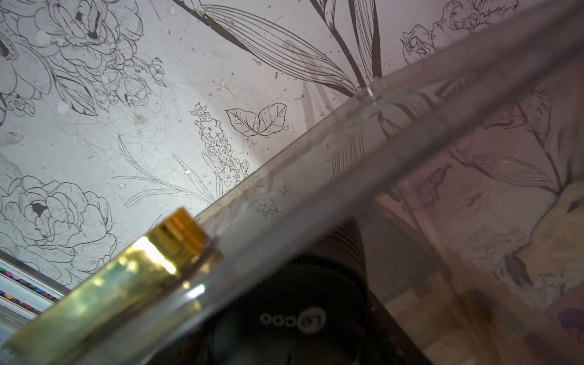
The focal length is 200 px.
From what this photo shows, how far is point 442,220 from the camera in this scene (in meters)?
0.296

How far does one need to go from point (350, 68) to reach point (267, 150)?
0.125 meters

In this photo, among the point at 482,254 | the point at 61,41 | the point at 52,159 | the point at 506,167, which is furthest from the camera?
the point at 482,254

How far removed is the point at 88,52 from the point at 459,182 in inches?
17.80

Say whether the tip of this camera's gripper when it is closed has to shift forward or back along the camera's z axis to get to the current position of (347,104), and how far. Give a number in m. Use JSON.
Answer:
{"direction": "forward", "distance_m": 0.139}

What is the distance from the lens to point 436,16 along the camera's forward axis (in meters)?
0.220

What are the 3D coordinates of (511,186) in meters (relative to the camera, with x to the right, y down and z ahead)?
(0.320, 0.011, 0.292)

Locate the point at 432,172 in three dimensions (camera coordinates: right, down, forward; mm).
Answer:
(194, -8, 272)

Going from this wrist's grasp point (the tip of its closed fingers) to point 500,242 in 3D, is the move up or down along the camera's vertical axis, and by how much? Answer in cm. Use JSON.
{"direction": "down", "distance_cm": 4.2}

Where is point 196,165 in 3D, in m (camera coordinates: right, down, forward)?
(-0.105, -0.014, 0.237)

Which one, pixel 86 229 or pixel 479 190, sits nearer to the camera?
pixel 86 229

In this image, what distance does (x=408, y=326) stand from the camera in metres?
0.239

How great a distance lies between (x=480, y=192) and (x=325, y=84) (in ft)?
0.872

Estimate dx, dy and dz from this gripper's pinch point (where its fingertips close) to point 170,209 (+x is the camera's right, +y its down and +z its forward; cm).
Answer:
(-14.1, -1.6, 15.3)

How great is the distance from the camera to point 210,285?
75 mm

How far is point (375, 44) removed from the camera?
0.221 m

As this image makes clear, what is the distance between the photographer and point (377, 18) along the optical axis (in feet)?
0.704

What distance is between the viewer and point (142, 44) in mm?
199

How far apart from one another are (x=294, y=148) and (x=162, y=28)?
170 mm

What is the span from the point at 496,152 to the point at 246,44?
34.1 centimetres

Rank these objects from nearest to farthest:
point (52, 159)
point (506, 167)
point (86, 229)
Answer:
point (52, 159) → point (86, 229) → point (506, 167)

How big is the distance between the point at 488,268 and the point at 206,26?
0.506 meters

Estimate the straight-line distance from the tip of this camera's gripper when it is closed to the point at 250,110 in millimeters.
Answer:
183

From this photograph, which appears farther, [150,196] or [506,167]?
[506,167]

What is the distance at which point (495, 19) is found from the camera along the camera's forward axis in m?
0.227

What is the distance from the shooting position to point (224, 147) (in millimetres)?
234

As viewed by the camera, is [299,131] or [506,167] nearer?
[299,131]
